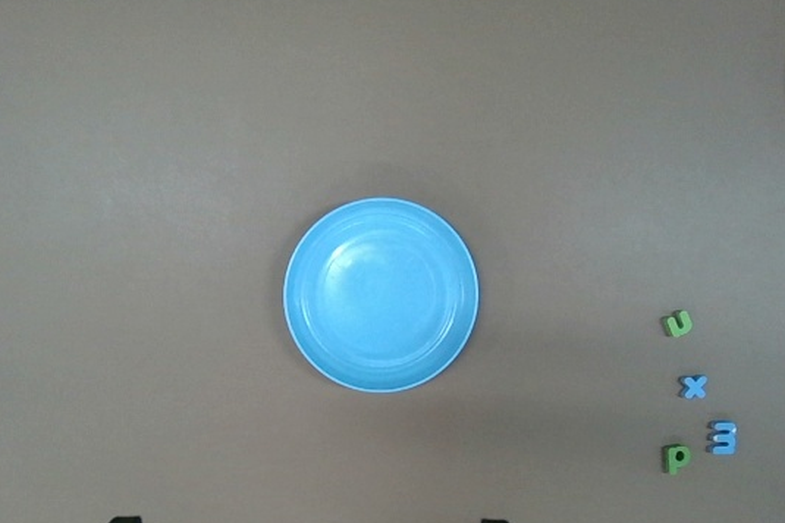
Could you tell me whether the blue plate would fit into a gap 14 centimetres wide?
[A] Yes [B] No
[B]
Camera-to-blue plate range?
[A] 60.5 centimetres [B] 117.9 centimetres
[A]
